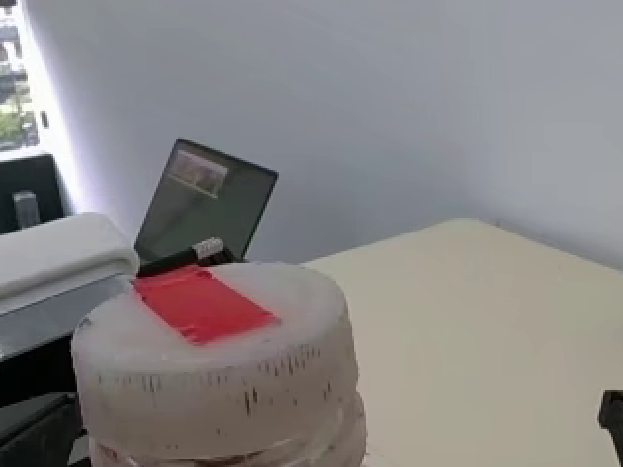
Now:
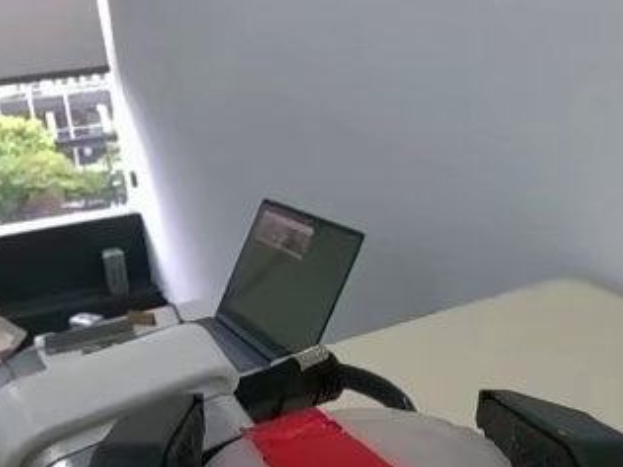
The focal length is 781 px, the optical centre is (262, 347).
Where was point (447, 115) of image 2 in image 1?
[357, 57]
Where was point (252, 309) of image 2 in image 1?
[165, 250]
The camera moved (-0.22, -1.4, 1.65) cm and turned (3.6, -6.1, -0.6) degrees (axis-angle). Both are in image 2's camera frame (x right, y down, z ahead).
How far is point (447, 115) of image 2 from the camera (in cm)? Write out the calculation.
Match in image 1: (357, 57)
Lens distortion: small
Without the rotation = (357, 57) rotated by (-3.6, 6.1, 0.6) degrees = (443, 108)
Disparity in y = 108 - 115 = -7 px, too small to triangulate
Estimated depth ≈ 91.4 cm
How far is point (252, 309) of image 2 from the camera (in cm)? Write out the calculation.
Match in image 1: (165, 250)
Lens distortion: small
Without the rotation = (165, 250) rotated by (-3.6, 6.1, 0.6) degrees = (250, 300)
Disparity in y = 300 - 309 = -9 px, too small to triangulate
Estimated depth ≈ 100.3 cm
